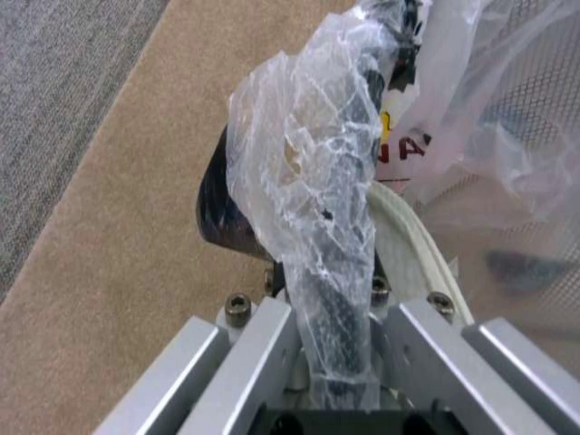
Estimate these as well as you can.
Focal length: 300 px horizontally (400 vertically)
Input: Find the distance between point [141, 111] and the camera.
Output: 17.5 in.
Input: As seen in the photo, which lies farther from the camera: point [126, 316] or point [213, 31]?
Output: Point [213, 31].
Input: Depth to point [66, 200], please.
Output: 15.4 in.
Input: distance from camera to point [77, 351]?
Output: 13.8 in.
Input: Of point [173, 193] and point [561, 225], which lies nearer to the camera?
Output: Point [561, 225].
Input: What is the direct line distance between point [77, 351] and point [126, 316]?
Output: 2.3 in.
